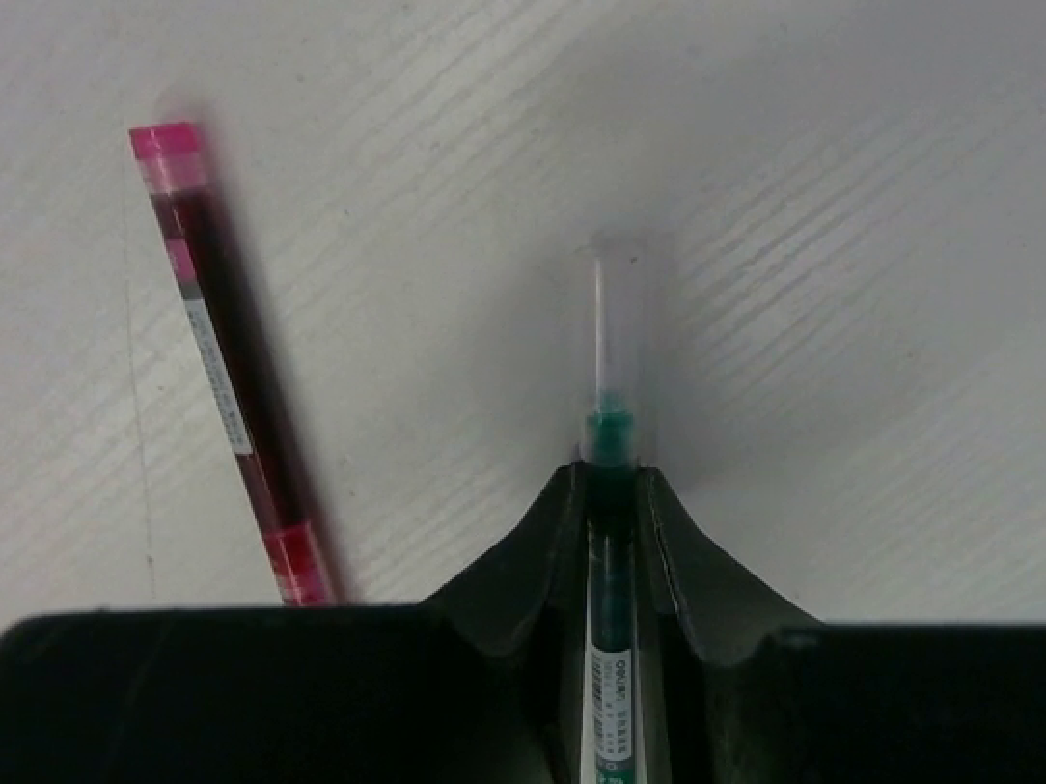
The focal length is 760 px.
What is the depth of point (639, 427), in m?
0.148
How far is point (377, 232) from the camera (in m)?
0.136
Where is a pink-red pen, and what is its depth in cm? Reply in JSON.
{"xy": [219, 302], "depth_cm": 13.6}
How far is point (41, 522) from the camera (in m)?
0.154
